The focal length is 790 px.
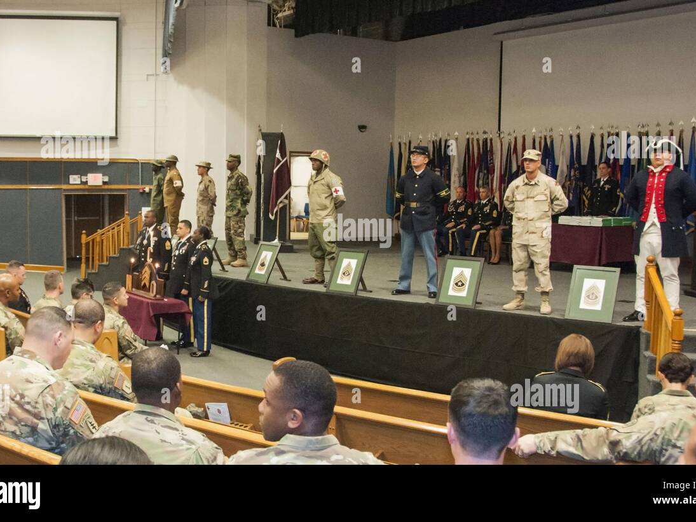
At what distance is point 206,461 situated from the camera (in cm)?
265

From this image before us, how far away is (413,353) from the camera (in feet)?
24.1

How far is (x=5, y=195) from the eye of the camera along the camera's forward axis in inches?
567

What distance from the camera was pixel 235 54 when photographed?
554 inches

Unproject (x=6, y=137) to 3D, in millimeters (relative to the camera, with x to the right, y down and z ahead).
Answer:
(-6160, -2226, 14315)

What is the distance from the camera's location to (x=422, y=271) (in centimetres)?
1029

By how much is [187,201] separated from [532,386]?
396 inches

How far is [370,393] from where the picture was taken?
4323mm

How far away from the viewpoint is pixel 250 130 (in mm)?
14147

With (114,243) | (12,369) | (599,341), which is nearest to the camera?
(12,369)

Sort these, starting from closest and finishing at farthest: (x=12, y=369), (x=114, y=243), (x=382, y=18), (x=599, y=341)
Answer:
(x=12, y=369) → (x=599, y=341) → (x=382, y=18) → (x=114, y=243)

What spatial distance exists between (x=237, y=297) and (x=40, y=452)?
6.47 meters

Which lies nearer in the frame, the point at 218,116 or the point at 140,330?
the point at 140,330

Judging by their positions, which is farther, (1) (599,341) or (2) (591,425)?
(1) (599,341)

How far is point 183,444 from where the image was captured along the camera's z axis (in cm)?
268

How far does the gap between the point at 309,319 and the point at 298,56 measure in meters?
7.82

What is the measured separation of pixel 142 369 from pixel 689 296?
6506 mm

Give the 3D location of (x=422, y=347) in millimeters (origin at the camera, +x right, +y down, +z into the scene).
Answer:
(687, 799, 7285)

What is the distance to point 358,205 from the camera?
622 inches

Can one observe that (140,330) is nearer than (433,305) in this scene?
No

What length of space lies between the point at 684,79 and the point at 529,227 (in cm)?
569

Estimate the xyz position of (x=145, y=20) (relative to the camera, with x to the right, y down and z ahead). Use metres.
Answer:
(-3.70, -4.40, 14.44)

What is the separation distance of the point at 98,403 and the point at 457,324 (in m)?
3.96
